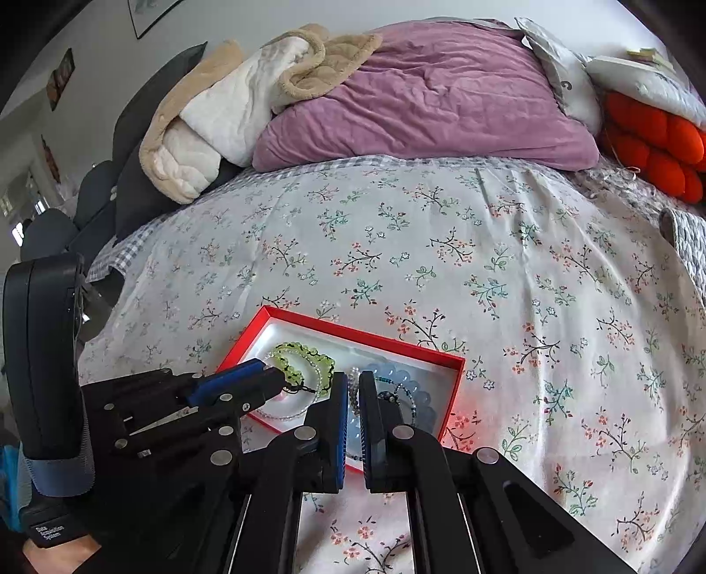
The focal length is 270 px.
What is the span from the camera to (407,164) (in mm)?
435

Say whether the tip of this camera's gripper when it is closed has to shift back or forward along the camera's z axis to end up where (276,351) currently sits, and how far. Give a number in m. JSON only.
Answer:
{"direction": "forward", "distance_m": 0.090}

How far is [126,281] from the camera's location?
550 mm

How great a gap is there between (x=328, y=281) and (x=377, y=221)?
0.338 ft

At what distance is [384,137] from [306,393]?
506mm

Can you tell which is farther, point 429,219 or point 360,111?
point 360,111

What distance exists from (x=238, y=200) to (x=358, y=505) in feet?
1.715

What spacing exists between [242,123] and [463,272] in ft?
2.079

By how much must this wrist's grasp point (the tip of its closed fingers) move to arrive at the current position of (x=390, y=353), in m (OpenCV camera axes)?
(0.026, -0.006, 0.068)

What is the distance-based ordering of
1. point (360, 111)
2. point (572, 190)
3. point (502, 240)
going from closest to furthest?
1. point (502, 240)
2. point (572, 190)
3. point (360, 111)

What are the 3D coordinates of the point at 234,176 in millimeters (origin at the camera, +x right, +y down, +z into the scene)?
(-355, -400, 683)

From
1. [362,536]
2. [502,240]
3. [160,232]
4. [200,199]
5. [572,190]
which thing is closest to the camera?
[362,536]

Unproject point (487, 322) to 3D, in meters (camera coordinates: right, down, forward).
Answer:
(0.125, 0.011, 0.232)

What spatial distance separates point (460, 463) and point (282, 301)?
27.1cm

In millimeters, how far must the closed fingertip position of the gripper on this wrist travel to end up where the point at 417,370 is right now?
70

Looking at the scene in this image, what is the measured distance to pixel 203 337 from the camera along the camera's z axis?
303 millimetres

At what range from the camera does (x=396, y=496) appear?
0.160m

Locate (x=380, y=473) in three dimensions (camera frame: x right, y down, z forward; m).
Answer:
(0.007, 0.044, 0.064)

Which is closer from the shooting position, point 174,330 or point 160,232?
point 174,330

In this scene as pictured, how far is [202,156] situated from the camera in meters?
0.541

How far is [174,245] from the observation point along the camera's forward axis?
1.578ft

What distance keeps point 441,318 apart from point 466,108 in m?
0.468

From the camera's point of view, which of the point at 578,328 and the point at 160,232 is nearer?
the point at 578,328

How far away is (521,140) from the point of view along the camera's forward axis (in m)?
0.384

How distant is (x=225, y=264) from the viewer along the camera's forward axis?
1.270 ft

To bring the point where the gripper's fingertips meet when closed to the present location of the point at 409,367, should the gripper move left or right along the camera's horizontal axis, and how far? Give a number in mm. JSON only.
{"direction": "right", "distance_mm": 38}

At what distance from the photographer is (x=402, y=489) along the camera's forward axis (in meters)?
0.063
